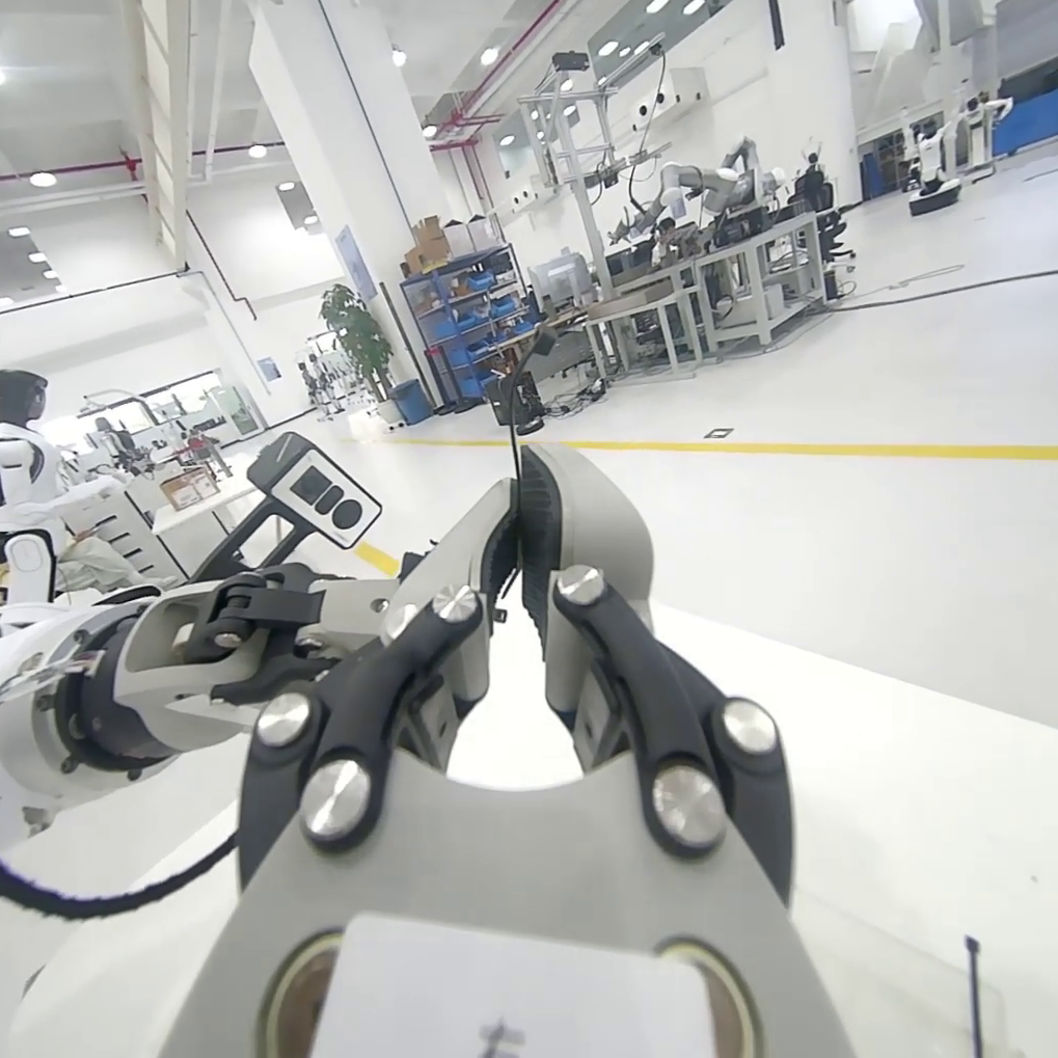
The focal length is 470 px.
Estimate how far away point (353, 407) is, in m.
6.025
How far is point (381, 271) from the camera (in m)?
4.489
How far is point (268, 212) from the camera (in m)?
6.080
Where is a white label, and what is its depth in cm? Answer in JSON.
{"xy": [414, 987], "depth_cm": 4.4}
